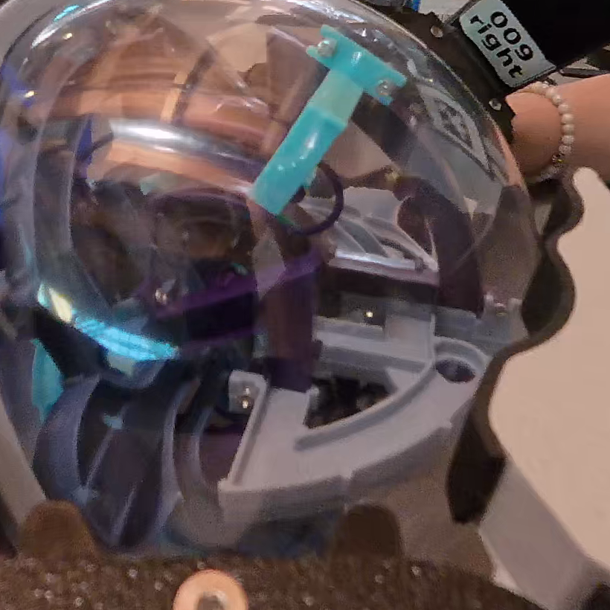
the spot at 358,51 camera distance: 13.0 cm
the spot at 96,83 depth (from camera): 11.2 cm
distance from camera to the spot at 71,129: 10.8 cm
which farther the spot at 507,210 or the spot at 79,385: The spot at 507,210
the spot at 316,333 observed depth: 11.9 cm
